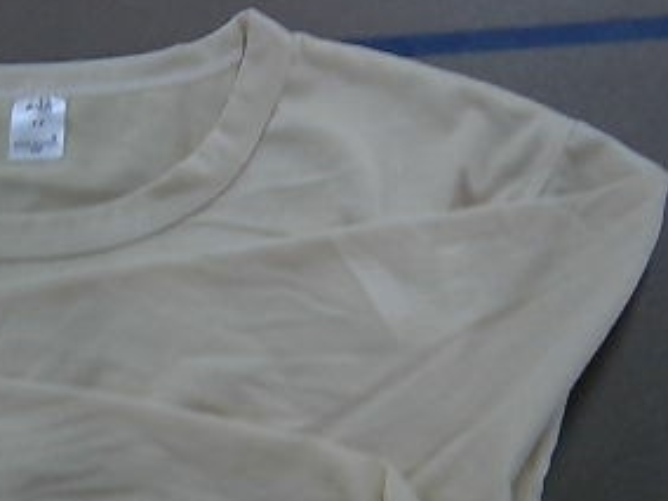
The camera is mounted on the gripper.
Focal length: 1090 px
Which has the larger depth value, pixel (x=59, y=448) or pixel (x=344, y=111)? Pixel (x=344, y=111)
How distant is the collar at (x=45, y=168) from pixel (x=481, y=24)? 175mm
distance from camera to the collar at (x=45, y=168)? 404mm
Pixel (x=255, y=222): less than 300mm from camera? No
